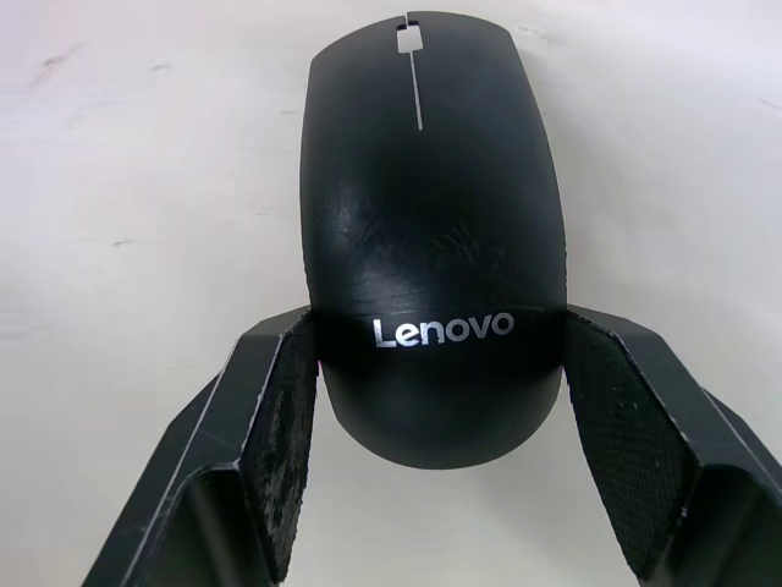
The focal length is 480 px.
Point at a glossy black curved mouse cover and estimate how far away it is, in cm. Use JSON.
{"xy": [433, 232], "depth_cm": 8.7}
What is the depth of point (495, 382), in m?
0.09
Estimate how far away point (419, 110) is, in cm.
9.5
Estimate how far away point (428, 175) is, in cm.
9.0
